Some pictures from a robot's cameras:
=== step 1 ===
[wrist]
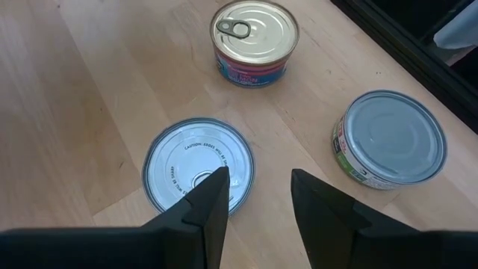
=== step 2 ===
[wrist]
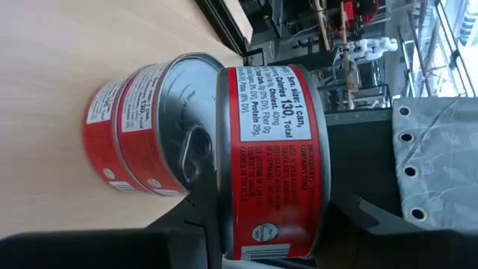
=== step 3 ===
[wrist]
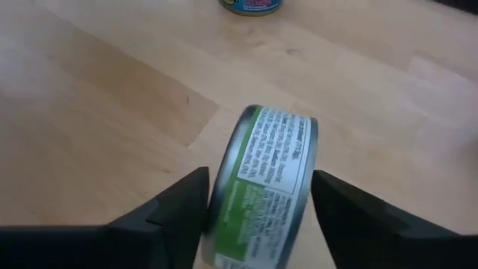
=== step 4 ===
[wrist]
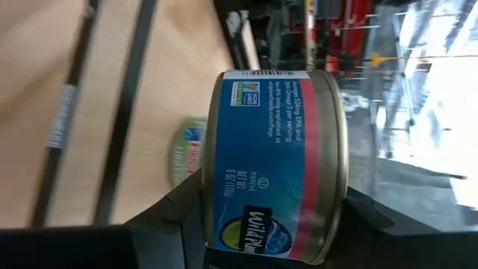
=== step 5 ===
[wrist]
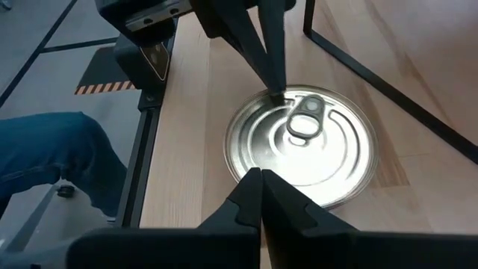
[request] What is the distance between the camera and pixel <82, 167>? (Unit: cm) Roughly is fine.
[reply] about 57 cm
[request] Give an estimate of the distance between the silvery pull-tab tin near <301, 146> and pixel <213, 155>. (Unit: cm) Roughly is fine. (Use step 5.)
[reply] about 8 cm
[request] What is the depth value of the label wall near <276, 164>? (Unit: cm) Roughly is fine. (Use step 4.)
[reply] about 8 cm
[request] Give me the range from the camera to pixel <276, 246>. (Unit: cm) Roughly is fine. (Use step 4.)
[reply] about 9 cm
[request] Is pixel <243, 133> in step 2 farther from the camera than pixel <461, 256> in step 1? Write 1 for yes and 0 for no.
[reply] 1
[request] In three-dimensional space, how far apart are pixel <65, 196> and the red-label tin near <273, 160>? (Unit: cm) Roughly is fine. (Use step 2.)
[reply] about 12 cm
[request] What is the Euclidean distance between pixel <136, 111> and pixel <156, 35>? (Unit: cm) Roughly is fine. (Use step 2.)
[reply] about 10 cm
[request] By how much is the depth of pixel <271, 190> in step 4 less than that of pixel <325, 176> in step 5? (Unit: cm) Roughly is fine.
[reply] 5 cm
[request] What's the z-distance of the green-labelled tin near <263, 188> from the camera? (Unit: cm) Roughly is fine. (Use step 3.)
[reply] about 8 cm
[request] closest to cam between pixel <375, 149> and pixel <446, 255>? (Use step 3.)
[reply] pixel <446, 255>
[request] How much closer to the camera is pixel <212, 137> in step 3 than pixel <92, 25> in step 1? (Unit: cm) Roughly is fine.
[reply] 9 cm
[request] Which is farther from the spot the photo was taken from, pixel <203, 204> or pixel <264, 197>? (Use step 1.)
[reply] pixel <264, 197>
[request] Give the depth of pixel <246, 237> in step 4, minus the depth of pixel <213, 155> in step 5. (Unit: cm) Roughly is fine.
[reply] -11 cm
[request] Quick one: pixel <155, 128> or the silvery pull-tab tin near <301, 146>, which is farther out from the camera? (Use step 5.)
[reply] pixel <155, 128>
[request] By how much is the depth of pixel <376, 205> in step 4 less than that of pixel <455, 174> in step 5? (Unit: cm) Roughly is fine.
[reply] 8 cm
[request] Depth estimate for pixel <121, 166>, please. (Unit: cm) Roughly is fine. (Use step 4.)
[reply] about 16 cm
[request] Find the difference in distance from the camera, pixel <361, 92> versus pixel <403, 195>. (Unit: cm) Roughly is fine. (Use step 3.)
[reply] about 5 cm
